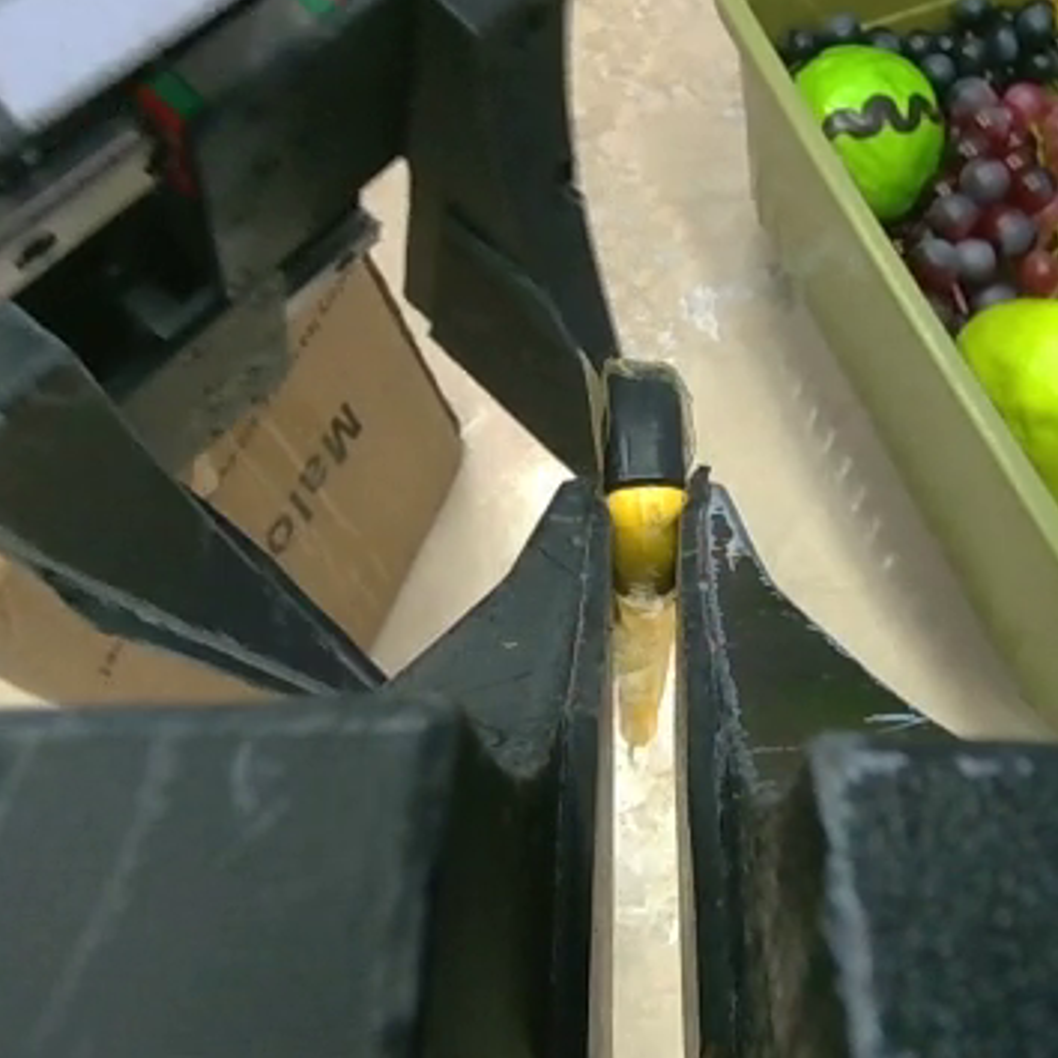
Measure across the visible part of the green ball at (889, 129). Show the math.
Actual span ≈ 6.8 cm
Edge pixels: (839, 49), (925, 186)
Apparent span = √((925 - 839)² + (186 - 49)²) = 162 px
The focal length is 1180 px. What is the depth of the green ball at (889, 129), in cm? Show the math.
Depth = focal length × actual span / apparent span = 1180 × 6.8 / 162 = 49.5 cm
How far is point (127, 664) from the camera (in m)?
0.340
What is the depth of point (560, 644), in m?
0.095
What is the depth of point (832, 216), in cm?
41.9
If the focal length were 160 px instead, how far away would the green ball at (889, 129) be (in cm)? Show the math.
Depth = focal length × actual span / apparent span = 160 × 6.8 / 162 = 6.7 cm
